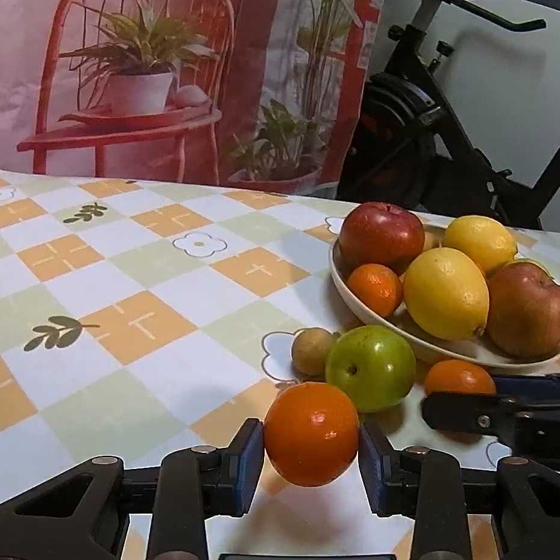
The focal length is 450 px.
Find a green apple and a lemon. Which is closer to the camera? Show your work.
Green apple: at (369, 363), depth: about 21.1 cm
Lemon: at (446, 293), depth: about 26.4 cm
Compare the depths: 21.1 < 26.4
Answer: green apple
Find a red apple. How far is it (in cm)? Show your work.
Position in the image: (379, 232)
Edges: (340, 232), (424, 240)
Apparent size = sqrt((424 - 340)^2 + (240 - 232)^2) = 84 px
True size: about 6.1 cm
Depth = focal length * true size / apparent size = 450 * 6.1 / 84 = 32.7 cm
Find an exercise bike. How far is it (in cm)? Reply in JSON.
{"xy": [393, 162], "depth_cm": 133.5}
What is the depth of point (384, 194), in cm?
140.7
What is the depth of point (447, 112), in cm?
117.4
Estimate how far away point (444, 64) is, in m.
1.348
